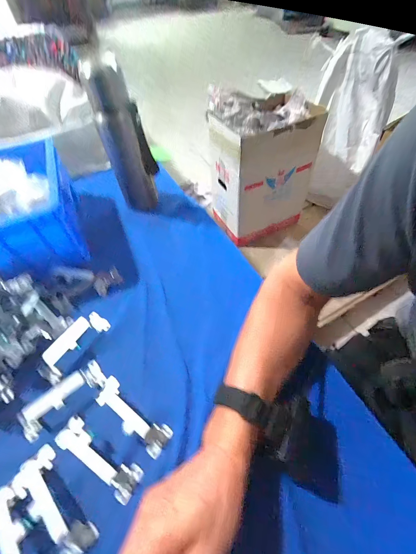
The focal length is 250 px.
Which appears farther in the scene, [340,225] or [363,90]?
[363,90]

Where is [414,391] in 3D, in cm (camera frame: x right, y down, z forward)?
(28.9, 16.0, 35.2)

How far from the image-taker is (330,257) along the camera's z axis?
274mm

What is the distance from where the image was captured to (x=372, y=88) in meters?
1.092

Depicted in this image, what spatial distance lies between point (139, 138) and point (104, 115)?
63 millimetres

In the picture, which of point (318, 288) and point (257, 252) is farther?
point (257, 252)

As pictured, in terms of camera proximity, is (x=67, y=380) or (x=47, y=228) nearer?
(x=67, y=380)

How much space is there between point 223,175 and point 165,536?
43.48 inches

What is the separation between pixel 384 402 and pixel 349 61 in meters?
1.390

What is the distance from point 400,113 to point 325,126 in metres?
0.994

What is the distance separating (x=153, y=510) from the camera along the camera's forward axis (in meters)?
0.209

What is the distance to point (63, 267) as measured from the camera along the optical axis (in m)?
0.412

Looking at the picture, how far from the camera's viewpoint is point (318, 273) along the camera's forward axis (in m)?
0.293

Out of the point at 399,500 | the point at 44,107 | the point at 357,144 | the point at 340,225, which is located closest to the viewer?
the point at 340,225

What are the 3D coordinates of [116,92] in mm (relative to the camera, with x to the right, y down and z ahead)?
(-143, -288, 392)

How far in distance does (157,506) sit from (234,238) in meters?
1.159

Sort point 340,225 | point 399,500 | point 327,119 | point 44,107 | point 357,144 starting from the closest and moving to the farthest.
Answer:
point 340,225 < point 399,500 < point 44,107 < point 327,119 < point 357,144

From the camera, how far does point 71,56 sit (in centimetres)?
137.8

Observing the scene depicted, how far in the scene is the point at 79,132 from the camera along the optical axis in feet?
1.884

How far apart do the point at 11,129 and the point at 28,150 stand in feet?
0.642

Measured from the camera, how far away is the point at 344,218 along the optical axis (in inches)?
9.65

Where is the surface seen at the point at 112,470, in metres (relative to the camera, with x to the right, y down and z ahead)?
(-0.100, 0.202, 0.263)

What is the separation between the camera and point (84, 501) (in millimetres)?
270
